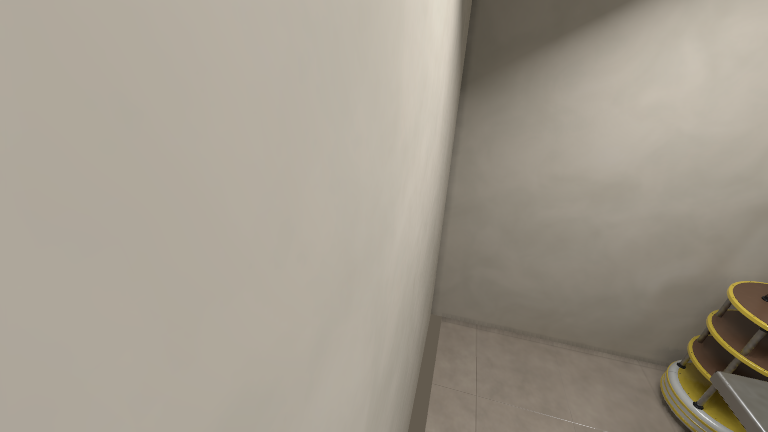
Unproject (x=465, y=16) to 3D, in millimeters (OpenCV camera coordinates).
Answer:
(353, -864, 1302)

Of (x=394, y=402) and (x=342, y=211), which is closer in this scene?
(x=342, y=211)

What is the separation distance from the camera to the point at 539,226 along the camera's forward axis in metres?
2.068

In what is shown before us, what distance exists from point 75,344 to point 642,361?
3.237 m

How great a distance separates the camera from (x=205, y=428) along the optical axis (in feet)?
0.415

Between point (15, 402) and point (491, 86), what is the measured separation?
2.019 m

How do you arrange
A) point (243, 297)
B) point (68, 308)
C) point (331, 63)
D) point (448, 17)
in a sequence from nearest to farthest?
point (68, 308), point (243, 297), point (331, 63), point (448, 17)

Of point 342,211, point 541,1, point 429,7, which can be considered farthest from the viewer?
point 541,1

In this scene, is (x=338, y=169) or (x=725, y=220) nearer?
(x=338, y=169)

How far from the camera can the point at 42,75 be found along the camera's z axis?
0.208 feet

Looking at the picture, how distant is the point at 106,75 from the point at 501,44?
197.8cm

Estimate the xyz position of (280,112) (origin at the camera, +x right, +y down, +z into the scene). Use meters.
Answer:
(-0.050, -0.050, 0.144)

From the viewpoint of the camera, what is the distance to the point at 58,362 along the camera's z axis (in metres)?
0.073

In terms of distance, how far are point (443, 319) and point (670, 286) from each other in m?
1.590

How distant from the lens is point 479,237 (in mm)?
2228

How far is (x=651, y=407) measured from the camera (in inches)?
78.94

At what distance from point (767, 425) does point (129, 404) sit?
6.404ft

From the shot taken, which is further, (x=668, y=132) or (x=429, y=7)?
(x=668, y=132)

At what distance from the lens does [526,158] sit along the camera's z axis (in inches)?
74.68

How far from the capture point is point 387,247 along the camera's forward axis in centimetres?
43.2

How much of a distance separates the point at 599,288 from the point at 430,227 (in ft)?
5.741

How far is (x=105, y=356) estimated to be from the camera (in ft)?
0.275

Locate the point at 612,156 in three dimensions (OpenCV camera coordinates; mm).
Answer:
(1341, -349, 1763)
